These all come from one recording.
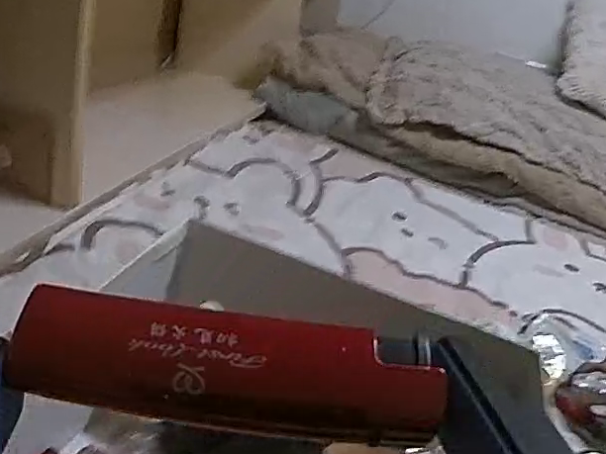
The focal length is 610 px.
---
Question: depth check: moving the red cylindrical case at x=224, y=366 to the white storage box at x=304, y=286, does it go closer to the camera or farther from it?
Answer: Farther

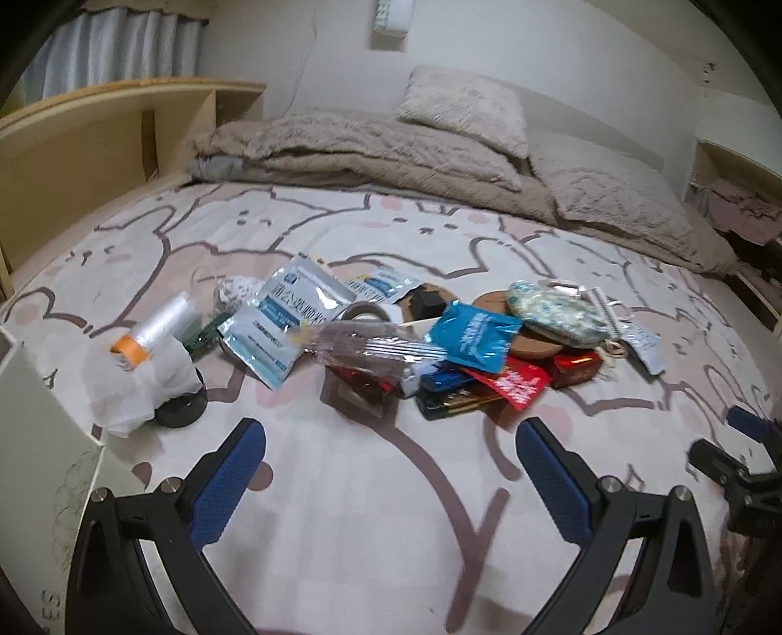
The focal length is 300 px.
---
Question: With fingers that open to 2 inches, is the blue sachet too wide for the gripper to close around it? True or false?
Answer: True

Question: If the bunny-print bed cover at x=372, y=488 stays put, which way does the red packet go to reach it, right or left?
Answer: Left

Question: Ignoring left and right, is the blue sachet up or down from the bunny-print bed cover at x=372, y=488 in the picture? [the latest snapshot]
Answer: Up

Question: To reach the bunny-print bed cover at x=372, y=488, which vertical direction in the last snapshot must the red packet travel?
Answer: Down

